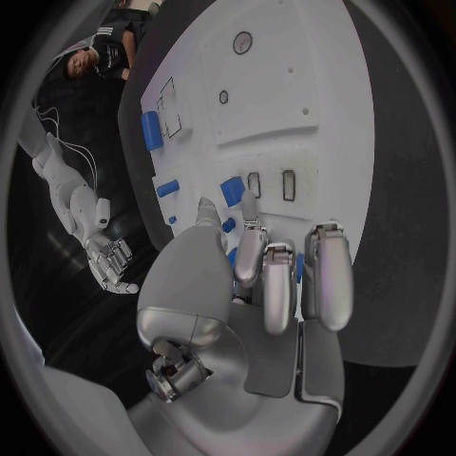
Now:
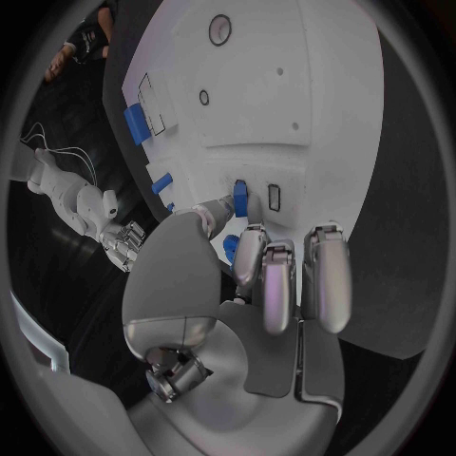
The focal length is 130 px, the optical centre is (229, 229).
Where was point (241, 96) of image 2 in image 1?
[258, 92]
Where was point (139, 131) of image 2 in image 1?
[152, 138]
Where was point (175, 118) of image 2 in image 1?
[191, 123]
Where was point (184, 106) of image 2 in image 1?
[202, 111]
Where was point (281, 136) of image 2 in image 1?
[294, 121]
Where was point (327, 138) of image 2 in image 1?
[332, 120]
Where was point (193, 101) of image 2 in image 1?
[212, 101]
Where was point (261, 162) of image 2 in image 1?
[275, 151]
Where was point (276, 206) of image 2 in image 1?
[291, 195]
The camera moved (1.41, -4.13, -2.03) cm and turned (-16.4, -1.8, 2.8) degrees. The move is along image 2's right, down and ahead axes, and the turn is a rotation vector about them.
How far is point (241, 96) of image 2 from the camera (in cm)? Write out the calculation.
In image 1: (258, 92)
Lens distortion: too large to triangulate
Depth: about 7.9 cm
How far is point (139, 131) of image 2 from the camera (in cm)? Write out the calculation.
In image 1: (152, 138)
Lens distortion: too large to triangulate
Depth: about 17.0 cm
